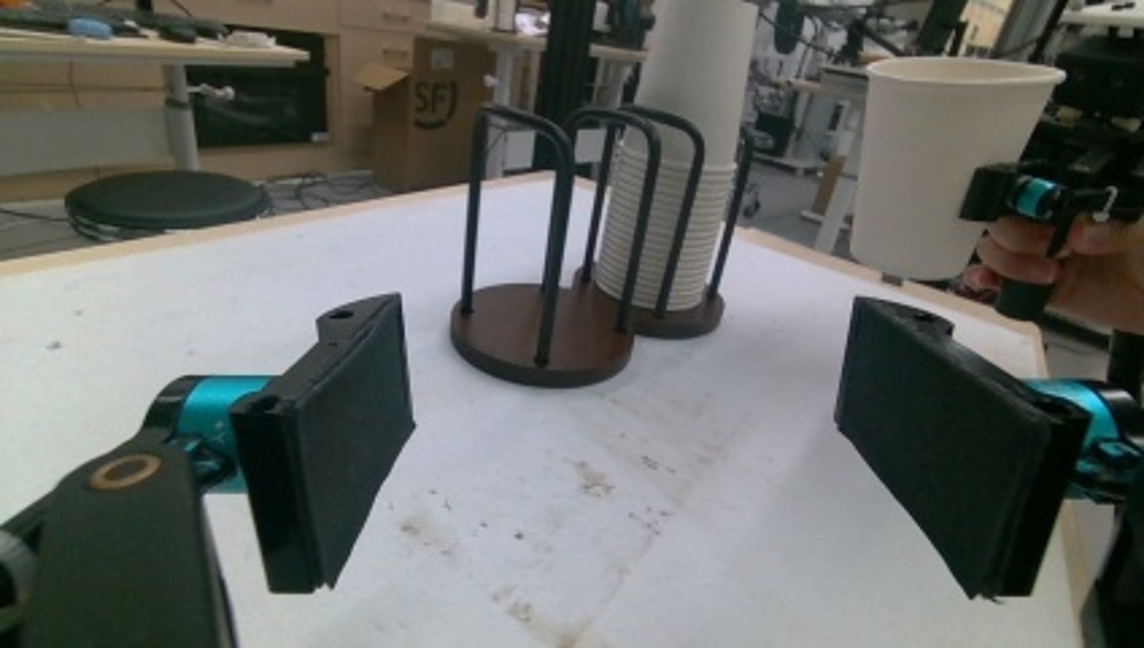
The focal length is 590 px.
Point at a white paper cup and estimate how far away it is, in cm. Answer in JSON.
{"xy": [956, 109], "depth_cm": 23.6}
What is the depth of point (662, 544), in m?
0.222
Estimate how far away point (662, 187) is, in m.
0.349
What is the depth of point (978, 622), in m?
0.211
